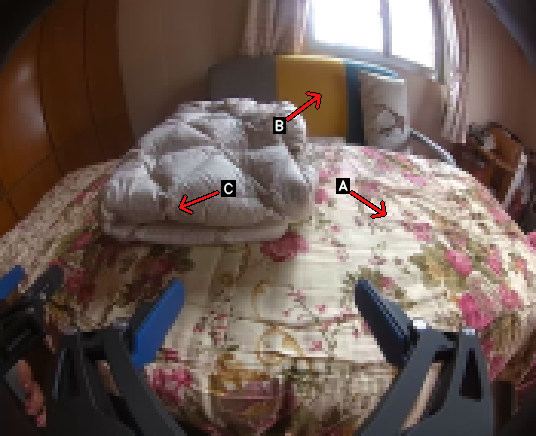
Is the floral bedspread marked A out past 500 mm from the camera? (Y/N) N
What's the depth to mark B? From the viewpoint of this photo, mark B is 929 mm away.
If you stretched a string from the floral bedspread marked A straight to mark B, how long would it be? A straight line from the floral bedspread marked A to mark B would be 952 mm long.
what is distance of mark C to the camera In camera coordinates, mark C has a depth of 180 mm.
